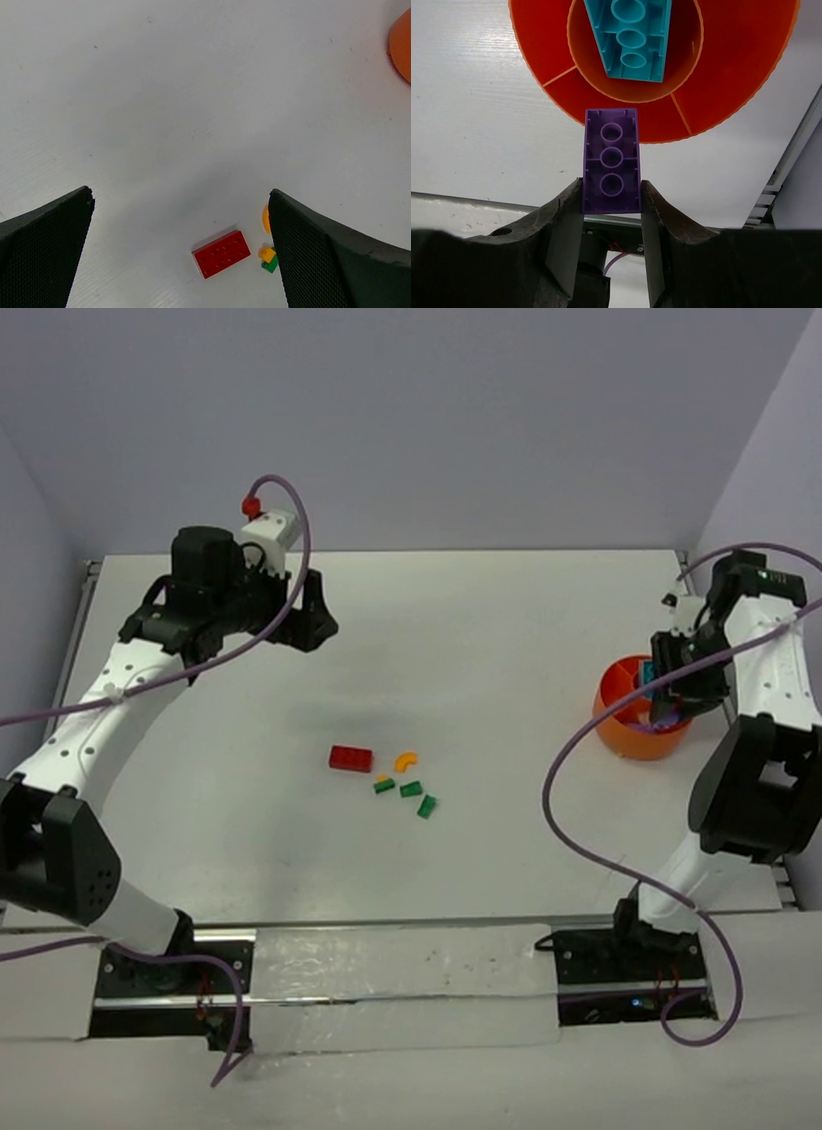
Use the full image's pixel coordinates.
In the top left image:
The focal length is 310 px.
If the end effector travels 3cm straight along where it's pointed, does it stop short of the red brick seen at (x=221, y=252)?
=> yes
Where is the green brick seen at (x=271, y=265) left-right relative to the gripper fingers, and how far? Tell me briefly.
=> 10.4cm to the right or so.
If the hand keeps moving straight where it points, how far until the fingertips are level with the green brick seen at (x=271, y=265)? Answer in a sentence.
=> The green brick seen at (x=271, y=265) is 5.5cm ahead.
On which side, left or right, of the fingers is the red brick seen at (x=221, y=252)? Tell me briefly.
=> Right, no doubt.
